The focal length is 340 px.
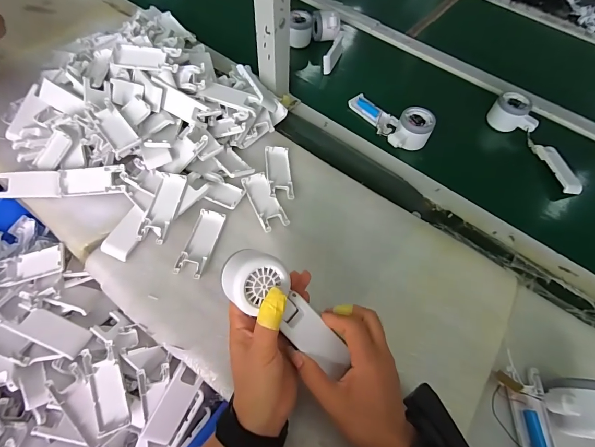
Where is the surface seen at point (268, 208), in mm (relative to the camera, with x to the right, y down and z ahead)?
(-44, -23, 511)

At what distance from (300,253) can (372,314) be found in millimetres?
169

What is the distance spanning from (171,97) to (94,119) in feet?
0.377

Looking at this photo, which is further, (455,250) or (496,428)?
(455,250)

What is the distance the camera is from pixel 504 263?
1.612 feet

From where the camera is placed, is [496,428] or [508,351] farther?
[508,351]

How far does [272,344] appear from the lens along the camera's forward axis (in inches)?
11.81

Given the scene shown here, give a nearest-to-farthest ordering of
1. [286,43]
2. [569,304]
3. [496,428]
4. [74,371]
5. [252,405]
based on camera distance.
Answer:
[252,405]
[496,428]
[74,371]
[569,304]
[286,43]

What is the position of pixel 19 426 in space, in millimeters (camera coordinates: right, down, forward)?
(-348, 254, 419)

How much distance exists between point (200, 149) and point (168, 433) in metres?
0.387

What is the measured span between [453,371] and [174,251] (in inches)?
15.25

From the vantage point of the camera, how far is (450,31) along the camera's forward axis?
3.191 feet

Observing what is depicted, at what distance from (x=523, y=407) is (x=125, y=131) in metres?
0.628

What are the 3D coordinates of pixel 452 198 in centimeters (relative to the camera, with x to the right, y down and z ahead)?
(25.0, -4.0, 54.2)

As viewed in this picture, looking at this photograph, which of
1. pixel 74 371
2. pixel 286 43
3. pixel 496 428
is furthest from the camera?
pixel 286 43

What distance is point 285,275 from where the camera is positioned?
32.4 cm

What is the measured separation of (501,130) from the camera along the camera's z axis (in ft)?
2.088

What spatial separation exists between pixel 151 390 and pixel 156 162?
1.021 feet

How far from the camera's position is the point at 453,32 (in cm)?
96.9

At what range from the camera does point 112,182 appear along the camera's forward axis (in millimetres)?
480

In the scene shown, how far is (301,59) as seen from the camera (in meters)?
0.784

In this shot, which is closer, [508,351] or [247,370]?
[247,370]

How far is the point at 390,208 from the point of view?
51.3 cm
